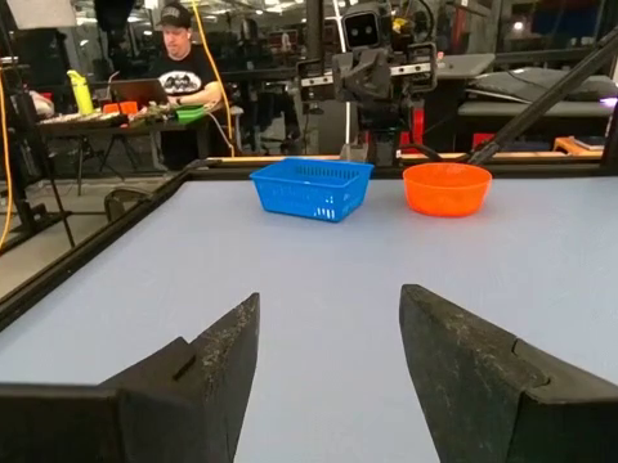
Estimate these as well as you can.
Of the surface at (x=48, y=250) and the surface at (x=243, y=383), the one with the larger depth is the surface at (x=48, y=250).
Measured from the camera, the closer of the surface at (x=421, y=80) and the surface at (x=362, y=365) is the surface at (x=362, y=365).
The surface at (x=12, y=219) is farther from the camera than the surface at (x=308, y=354) by 234.1 cm.
The surface at (x=551, y=147) appears at a camera distance of 87.6 cm.
